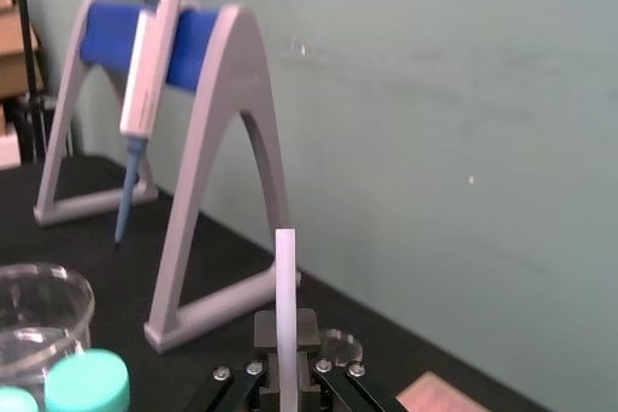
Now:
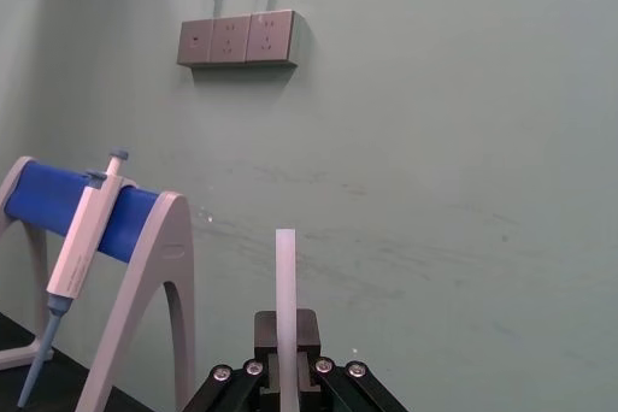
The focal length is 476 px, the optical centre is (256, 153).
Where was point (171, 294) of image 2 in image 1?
[250, 124]
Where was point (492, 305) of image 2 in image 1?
out of view
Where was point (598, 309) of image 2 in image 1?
out of view
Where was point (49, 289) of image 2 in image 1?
[122, 129]
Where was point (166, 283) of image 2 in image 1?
[243, 113]
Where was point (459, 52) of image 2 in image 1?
out of view
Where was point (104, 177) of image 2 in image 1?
[157, 0]
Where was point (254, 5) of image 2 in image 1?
out of view
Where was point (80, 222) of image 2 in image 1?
[139, 54]
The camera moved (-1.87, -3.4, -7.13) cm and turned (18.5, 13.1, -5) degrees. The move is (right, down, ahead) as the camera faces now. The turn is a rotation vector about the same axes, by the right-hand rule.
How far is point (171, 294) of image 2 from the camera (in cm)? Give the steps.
In image 1: (250, 124)
Lens distortion: small
With the camera's turn undone = (250, 124) rotated by (-18.5, -13.1, 5) degrees = (132, 277)
Parallax in x = 132 - 171 = -39 px
Pixels from centre = 132 - 256 = -124 px
Depth = (focal length * move right - pixels from centre * move ahead) / parallax = (476 * (-1.87) - (-124) * (-7.13)) / (-39) = (-890.12 - 884.12) / (-39) = -1774.24 / (-39) = 45.5 cm
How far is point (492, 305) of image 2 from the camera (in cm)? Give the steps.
In image 1: out of view, so can't triangulate
Estimated depth: about 60.0 cm
